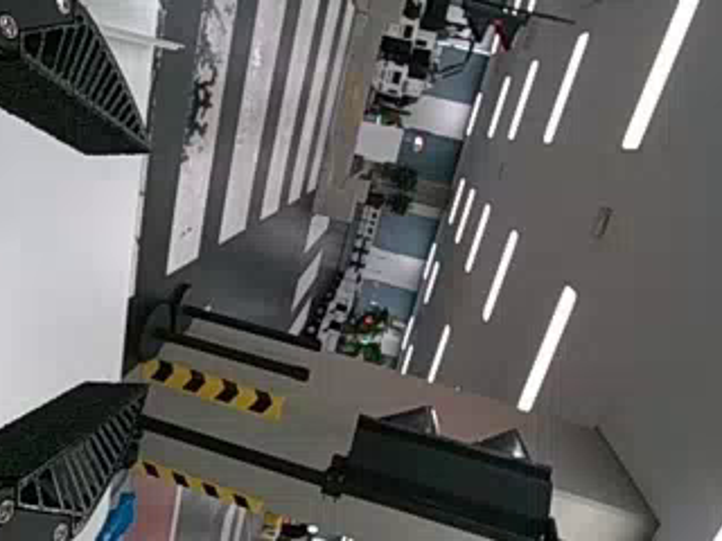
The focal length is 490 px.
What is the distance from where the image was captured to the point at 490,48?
46.678ft

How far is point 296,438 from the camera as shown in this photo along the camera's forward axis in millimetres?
2589

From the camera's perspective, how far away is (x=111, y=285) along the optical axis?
0.640 meters

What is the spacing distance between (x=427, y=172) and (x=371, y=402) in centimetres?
1296.9

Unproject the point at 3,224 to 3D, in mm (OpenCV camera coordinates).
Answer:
(-332, -43, 424)

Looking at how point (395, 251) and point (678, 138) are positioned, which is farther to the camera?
point (395, 251)

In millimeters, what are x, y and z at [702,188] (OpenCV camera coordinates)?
(1892, -460, 2874)

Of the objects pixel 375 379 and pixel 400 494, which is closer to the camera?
pixel 400 494

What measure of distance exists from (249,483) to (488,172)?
818.2cm

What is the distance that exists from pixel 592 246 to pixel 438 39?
763.0cm

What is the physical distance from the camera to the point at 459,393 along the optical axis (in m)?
3.215

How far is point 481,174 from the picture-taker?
1027.8 centimetres

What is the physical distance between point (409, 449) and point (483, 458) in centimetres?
26.5

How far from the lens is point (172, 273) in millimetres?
2675

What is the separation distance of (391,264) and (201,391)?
43.920 feet

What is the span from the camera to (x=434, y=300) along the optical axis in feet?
38.349

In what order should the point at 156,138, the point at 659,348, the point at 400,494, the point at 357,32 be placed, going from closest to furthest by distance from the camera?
the point at 400,494
the point at 156,138
the point at 659,348
the point at 357,32

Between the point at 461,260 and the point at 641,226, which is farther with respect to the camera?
the point at 461,260

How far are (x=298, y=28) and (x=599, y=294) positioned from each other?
3034 mm

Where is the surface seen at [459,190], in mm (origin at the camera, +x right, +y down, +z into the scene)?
(2583, -2141, 13320)

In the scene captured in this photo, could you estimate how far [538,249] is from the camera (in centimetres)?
540.2

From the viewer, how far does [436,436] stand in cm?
182.2

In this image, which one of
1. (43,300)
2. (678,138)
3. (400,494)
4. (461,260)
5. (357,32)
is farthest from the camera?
(461,260)
